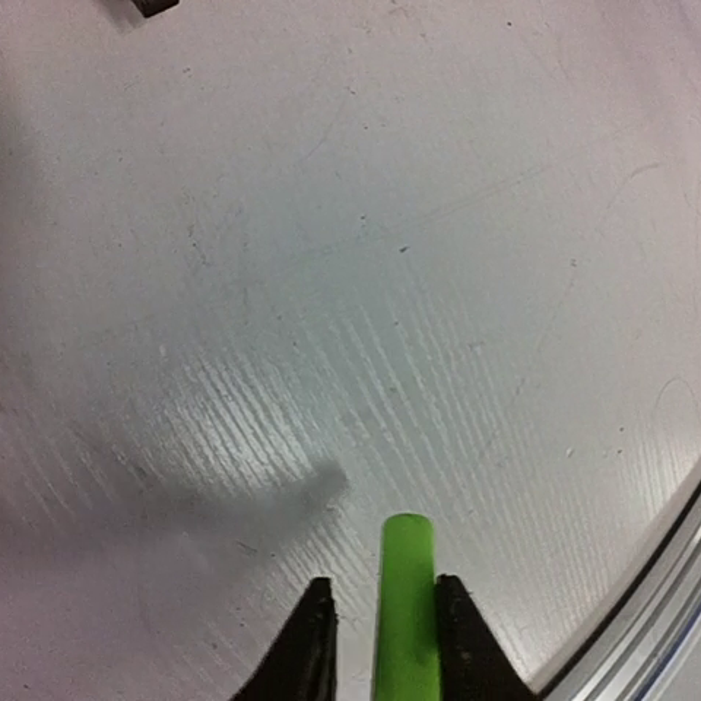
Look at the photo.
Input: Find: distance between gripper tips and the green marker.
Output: 0.7 inches
